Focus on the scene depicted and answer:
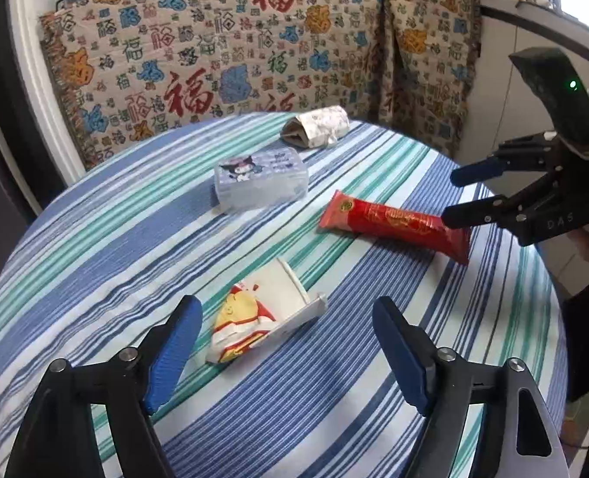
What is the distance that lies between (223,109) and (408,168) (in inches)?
20.10

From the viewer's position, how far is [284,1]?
0.472 m

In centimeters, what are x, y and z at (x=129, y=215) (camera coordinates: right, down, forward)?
(-18.4, -2.4, 25.8)

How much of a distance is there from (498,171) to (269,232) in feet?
0.659

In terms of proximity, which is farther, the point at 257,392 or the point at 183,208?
the point at 183,208

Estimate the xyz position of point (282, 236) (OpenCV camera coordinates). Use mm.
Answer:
(-11, -2, 231)

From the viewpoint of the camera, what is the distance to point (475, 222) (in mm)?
131

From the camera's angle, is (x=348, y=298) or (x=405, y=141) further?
(x=405, y=141)

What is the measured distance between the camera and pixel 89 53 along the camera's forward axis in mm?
338

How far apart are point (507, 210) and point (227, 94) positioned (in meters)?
0.657

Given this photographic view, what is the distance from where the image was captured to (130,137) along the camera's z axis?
1.725 feet

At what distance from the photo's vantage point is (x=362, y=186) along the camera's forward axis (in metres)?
0.278

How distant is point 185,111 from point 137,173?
33.1cm

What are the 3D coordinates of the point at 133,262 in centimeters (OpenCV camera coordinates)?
(-14.6, 2.2, 21.1)

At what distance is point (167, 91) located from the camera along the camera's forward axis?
50.8cm

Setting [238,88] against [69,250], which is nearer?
[69,250]

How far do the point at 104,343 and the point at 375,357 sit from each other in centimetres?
19.0

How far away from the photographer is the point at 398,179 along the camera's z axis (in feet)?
0.939

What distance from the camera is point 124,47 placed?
37.9 centimetres

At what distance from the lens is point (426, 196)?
26.2cm

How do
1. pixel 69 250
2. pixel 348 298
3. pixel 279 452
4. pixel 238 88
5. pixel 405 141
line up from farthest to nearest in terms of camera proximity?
pixel 238 88 → pixel 405 141 → pixel 69 250 → pixel 348 298 → pixel 279 452

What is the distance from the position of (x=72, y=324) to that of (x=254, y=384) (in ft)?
0.532

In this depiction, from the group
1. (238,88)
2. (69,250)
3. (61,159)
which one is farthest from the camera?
(238,88)
